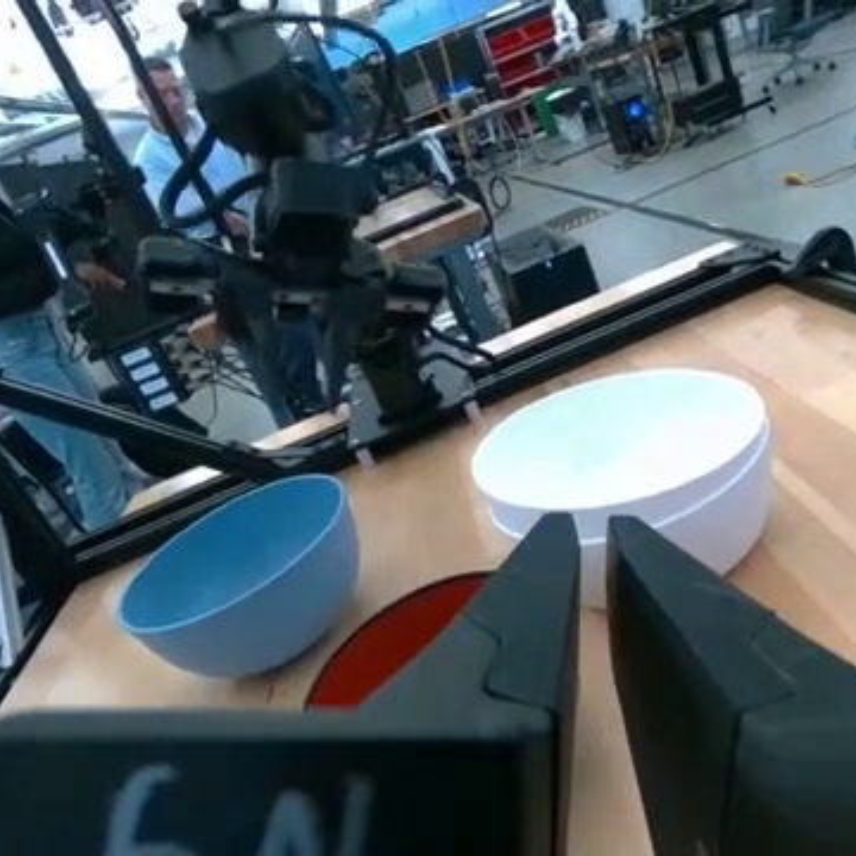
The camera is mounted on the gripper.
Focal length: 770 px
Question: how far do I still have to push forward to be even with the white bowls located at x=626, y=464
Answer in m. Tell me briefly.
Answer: 0.34 m in the pointing direction.

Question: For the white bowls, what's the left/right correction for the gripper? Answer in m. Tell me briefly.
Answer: Estimate: 0.05 m right.

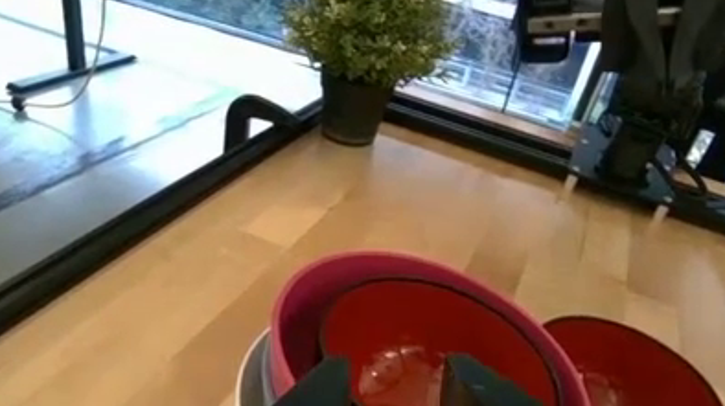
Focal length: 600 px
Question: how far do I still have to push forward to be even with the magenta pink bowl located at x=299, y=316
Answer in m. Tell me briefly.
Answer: 0.15 m in the pointing direction.

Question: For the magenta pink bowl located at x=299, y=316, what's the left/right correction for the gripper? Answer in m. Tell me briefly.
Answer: Estimate: 0.03 m left.

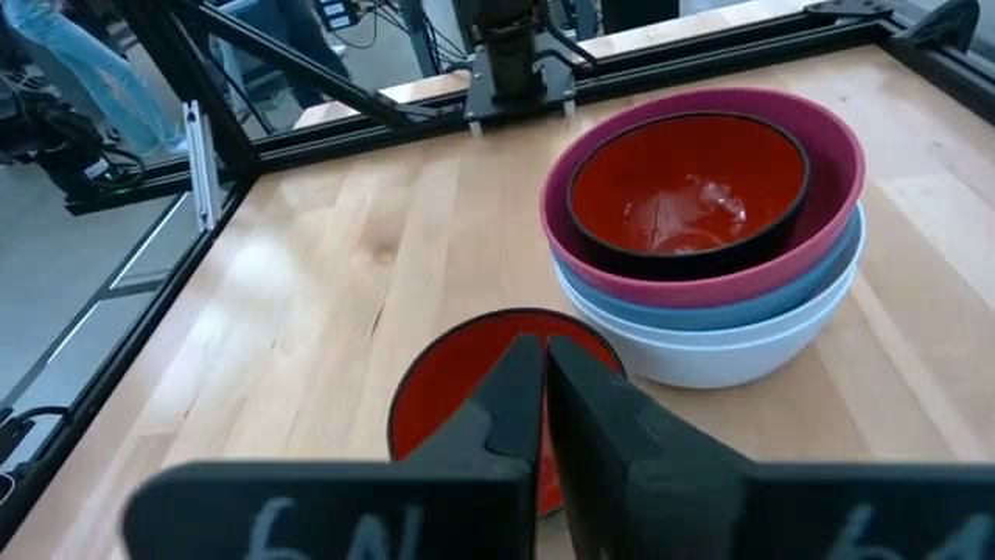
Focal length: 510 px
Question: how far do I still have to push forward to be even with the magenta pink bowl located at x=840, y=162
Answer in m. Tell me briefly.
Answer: 0.14 m in the pointing direction.

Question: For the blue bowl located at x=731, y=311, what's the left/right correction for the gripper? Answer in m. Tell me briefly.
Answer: Estimate: 0.09 m right.

